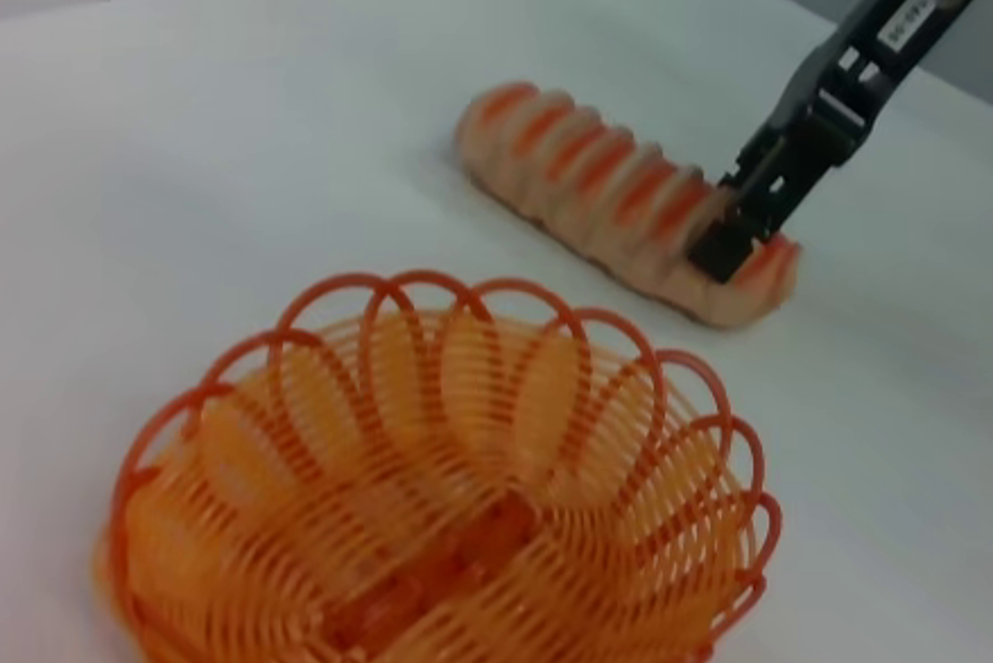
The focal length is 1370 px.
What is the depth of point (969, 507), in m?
0.465
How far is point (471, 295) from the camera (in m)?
0.387
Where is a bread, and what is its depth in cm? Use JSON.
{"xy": [568, 170], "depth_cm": 50.7}
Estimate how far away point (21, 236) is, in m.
0.413
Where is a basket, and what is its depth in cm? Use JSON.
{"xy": [426, 537], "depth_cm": 34.9}
